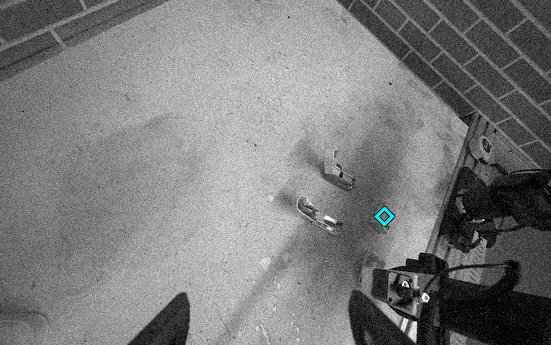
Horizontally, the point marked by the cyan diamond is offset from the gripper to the right.
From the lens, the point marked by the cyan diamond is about 14.5 in away.
